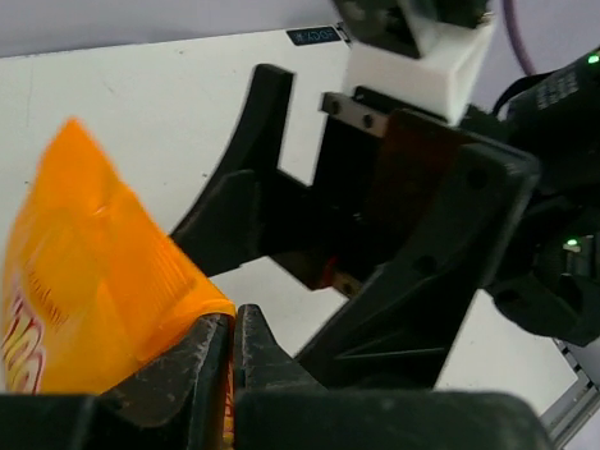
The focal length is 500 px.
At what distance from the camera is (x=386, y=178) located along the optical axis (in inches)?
8.56

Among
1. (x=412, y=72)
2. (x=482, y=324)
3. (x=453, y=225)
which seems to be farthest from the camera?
(x=482, y=324)

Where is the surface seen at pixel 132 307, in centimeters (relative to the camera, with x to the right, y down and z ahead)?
(-4.7, 2.3, 13.5)

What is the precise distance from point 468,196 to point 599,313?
0.16 metres

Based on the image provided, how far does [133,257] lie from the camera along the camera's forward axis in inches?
5.63

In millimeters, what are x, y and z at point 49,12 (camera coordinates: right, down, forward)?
(-288, -245, 564)

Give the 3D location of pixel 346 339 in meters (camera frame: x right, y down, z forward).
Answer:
(0.016, 0.040, 0.173)

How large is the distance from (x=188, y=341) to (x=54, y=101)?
1.870 feet

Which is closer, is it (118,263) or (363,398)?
(363,398)

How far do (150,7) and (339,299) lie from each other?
0.45 m

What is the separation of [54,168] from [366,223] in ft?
0.44

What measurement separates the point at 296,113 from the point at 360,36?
547 mm

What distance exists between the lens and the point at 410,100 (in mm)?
218

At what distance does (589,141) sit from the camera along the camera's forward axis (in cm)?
23.0

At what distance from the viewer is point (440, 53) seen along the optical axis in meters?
0.20

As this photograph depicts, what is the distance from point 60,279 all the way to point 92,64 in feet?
1.83

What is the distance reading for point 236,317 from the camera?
0.14m

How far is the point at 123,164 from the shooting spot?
0.58 metres

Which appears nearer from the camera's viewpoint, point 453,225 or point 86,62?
point 453,225

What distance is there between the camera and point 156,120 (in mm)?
635

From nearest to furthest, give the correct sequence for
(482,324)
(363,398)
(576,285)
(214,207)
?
(363,398), (214,207), (576,285), (482,324)

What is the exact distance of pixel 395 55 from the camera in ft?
0.70

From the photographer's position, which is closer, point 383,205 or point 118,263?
point 118,263
